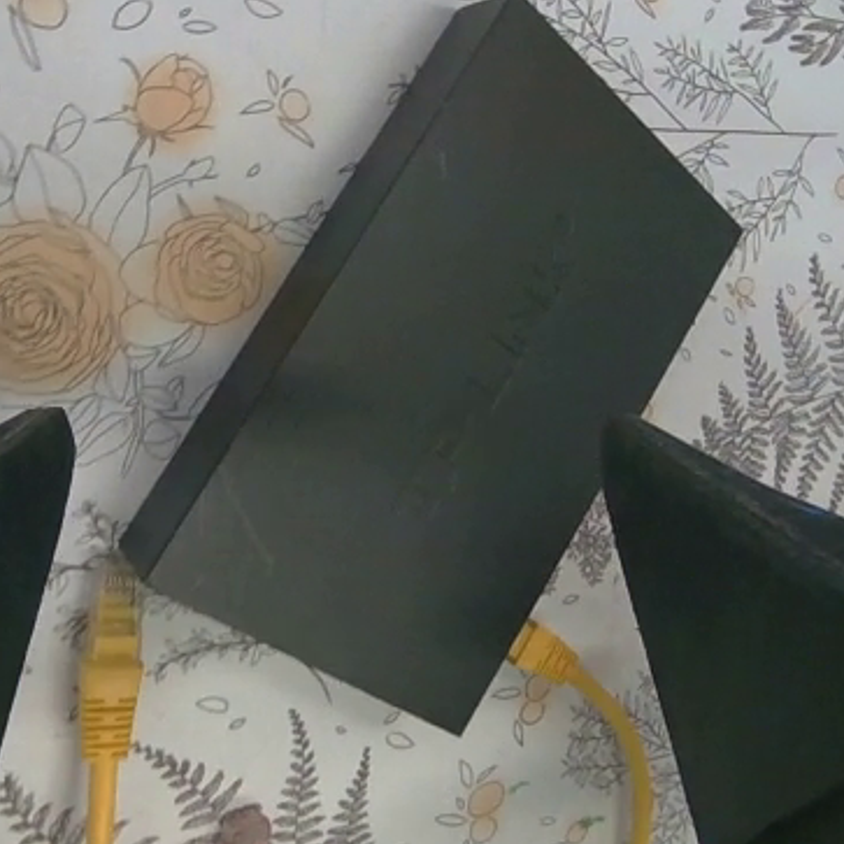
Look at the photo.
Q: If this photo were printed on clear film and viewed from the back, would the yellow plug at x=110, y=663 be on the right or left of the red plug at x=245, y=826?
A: right
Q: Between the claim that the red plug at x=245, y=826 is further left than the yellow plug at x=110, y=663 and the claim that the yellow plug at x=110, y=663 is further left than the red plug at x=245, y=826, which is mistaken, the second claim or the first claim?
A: the first claim
